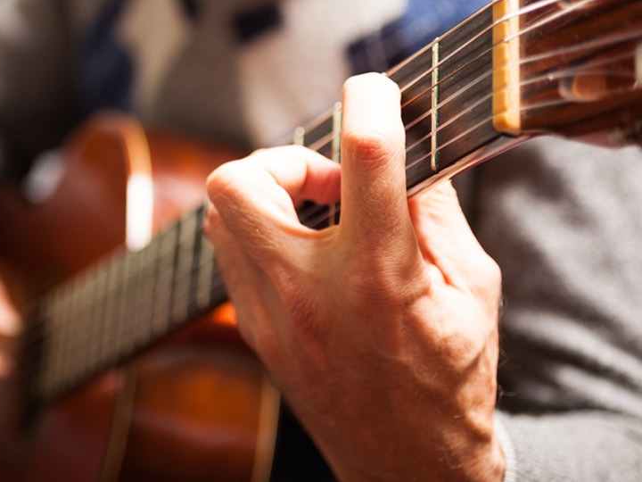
the fretboard seen at (x=188, y=257), width
In cm, please.
5.0 centimetres
